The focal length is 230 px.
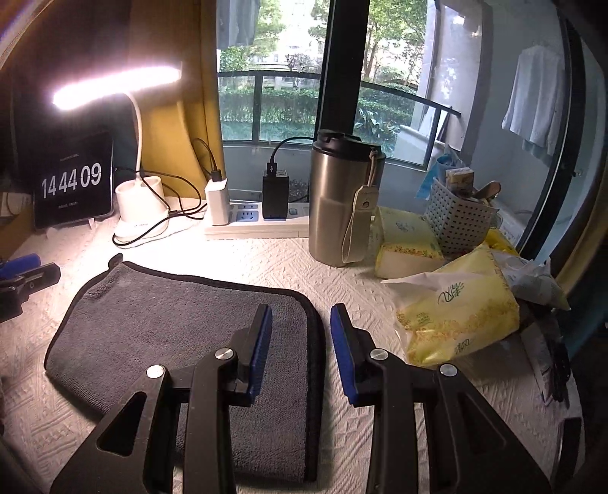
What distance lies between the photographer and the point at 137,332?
0.627 ft

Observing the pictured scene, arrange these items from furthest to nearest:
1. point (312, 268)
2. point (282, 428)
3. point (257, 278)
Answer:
point (312, 268) > point (257, 278) > point (282, 428)

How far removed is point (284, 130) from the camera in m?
1.795

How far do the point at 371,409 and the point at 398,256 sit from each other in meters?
0.185

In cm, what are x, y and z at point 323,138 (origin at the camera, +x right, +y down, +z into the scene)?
(2.5, -12.1, 23.7)

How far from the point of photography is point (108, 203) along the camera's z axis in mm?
341

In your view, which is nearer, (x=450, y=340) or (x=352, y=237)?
(x=450, y=340)

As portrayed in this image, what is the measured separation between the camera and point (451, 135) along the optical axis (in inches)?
64.22

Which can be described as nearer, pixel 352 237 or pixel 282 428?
pixel 282 428

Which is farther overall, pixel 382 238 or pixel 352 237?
pixel 382 238

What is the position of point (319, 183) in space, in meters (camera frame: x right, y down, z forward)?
(0.021, -0.076, 0.266)

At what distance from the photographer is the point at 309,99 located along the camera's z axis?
5.266 ft

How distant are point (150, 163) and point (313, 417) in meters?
0.438

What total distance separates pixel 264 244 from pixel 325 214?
0.113 meters

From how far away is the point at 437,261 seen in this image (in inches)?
10.57

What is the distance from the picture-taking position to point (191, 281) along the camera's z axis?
264mm

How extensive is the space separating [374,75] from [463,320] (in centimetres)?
238.1

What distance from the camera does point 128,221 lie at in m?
0.336

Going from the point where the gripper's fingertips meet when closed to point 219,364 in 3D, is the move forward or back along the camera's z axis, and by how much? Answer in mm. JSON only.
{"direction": "back", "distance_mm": 58}

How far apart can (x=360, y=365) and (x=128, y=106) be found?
50.6 cm

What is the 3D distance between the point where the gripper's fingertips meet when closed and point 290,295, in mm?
133

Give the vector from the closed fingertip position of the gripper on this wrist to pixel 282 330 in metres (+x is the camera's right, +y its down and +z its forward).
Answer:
(-0.019, 0.044, 0.093)

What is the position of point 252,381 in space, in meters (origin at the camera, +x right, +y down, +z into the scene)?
(-0.017, 0.046, 0.071)

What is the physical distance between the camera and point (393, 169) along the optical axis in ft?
6.400

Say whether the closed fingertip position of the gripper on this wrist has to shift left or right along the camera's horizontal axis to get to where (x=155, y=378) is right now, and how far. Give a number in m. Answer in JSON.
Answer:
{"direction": "left", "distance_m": 0.050}

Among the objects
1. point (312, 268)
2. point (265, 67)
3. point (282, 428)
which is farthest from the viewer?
point (265, 67)

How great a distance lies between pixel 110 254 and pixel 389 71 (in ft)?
8.229
